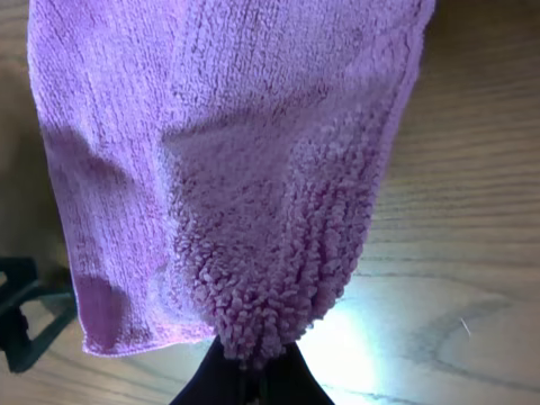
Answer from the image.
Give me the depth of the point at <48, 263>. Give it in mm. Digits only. 296
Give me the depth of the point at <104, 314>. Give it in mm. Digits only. 269
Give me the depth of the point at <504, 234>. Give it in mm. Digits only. 193
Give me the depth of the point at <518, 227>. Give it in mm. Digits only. 190
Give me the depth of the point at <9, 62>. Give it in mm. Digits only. 276
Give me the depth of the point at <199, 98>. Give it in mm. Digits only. 194
